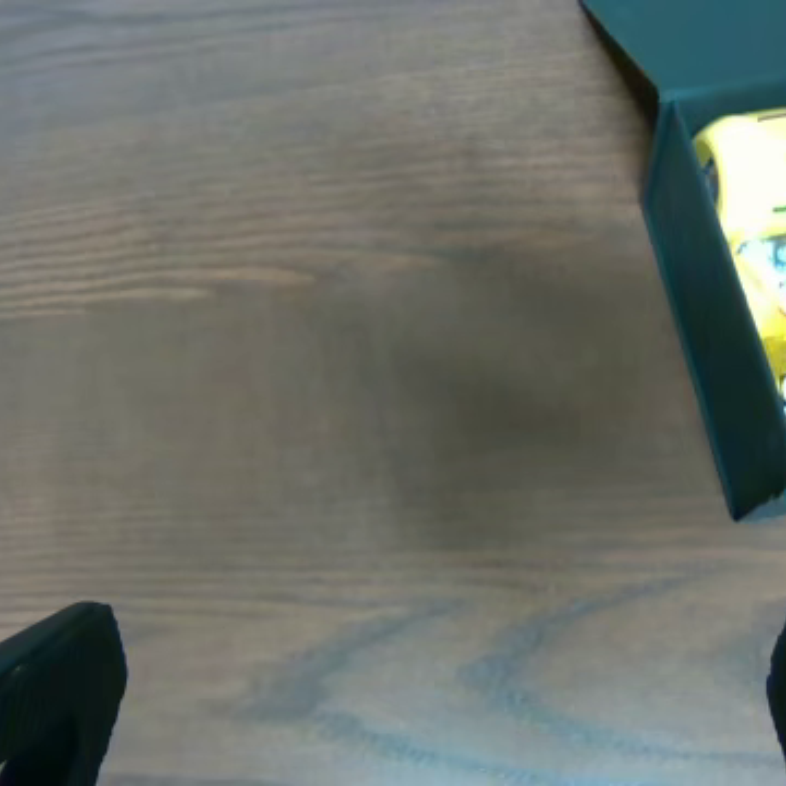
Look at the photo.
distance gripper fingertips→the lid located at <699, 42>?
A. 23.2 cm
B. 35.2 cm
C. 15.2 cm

B

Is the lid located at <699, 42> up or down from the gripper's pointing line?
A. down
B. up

B

